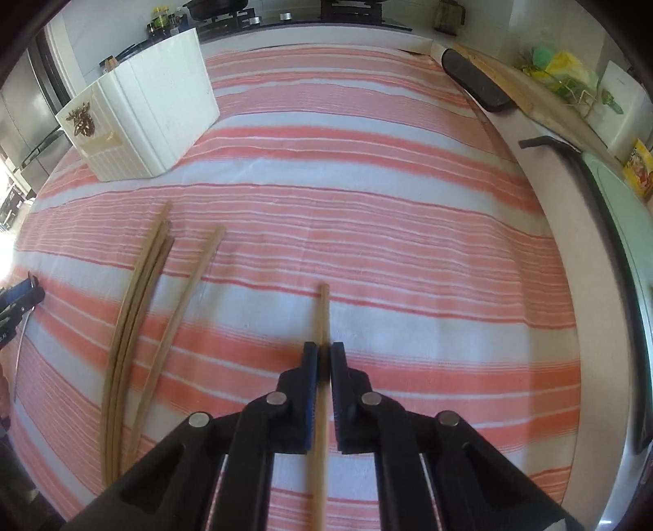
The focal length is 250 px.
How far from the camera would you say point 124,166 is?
0.174 m

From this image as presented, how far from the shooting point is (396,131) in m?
0.198

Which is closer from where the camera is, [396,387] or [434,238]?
[396,387]

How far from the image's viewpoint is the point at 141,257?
150 mm

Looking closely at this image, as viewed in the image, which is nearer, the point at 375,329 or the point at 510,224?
the point at 375,329

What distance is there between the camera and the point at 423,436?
0.065m

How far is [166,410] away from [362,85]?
1.237ft

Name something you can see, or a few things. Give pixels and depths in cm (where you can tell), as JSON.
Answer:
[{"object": "black pan handle", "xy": [547, 143]}, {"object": "wooden board", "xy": [526, 94]}, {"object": "single wooden chopstick", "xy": [324, 310], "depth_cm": 13.2}]

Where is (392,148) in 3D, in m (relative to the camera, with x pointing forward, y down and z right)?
(0.186, -0.114, 0.060)

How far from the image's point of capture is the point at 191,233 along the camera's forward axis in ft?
0.517

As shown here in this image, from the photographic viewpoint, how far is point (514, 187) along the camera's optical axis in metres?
0.174

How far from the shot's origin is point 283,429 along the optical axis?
0.069 meters

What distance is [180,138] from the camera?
0.184m

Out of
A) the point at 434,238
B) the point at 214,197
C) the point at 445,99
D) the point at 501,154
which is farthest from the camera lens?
the point at 445,99

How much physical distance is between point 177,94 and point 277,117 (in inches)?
4.14

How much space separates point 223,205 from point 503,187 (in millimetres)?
238

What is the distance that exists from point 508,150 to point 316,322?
0.290 metres

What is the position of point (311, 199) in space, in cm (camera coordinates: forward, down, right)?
(16.4, -5.6, -0.7)
